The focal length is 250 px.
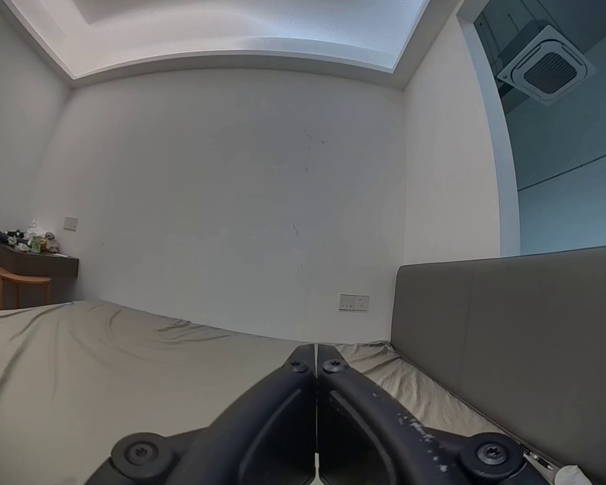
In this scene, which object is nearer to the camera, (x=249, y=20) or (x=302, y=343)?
(x=302, y=343)

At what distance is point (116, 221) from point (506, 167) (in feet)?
7.336

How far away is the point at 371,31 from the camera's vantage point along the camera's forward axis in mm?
1524

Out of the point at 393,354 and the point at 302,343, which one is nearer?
the point at 393,354

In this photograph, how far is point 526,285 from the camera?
48.1 centimetres

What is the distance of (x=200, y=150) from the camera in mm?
1563

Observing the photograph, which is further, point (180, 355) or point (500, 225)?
point (180, 355)

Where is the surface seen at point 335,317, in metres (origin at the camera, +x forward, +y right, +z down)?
(1.465, 0.191, 0.447)

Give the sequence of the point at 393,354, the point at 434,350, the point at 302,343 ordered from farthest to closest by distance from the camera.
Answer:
the point at 302,343 → the point at 393,354 → the point at 434,350

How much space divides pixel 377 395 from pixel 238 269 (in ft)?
4.851

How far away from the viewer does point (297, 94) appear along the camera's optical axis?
163.5 centimetres

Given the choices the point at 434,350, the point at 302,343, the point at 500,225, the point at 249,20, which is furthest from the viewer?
the point at 249,20

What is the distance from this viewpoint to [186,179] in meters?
1.538

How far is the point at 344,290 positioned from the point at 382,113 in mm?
1287

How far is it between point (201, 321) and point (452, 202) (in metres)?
1.525

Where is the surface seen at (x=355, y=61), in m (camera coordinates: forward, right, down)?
(1.531, 0.365, -1.338)

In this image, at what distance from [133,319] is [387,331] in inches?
60.26

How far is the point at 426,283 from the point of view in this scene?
106.2 centimetres

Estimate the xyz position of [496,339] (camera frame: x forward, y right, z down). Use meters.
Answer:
(0.558, 0.555, 0.288)

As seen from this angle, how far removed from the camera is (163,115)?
1591mm

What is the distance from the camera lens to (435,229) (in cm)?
114.6

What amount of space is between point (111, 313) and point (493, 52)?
5.101 metres

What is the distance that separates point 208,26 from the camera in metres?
1.549
